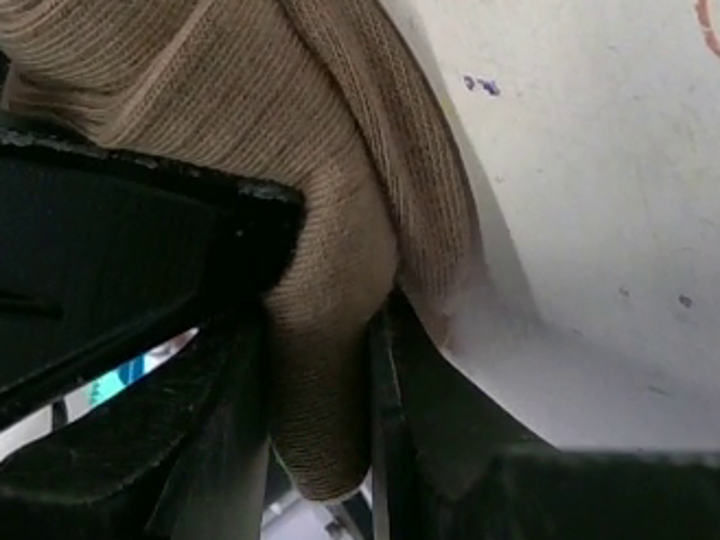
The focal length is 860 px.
How much farther into the scene does point 259,466 lie than point 445,405, in centimeters? Number only.
Answer: 3.3
Which of these is closer to the viewer: point 677,215 or point 47,381?
Answer: point 677,215
camera to point 716,16 distance pls
Report lengths in centimeters. Number only.
Answer: 6.4
Compute the norm of the vector from point 47,27 to point 716,16. Report lengths in centimeters. Number only.
Answer: 8.0
Estimate the distance between the camera and point 379,49. Report lengths in centimeters. Number only.
Answer: 10.8
If I drew a straight line from point 677,215 to point 47,381, how long would it be, in centimeters? Number only.
Answer: 8.1
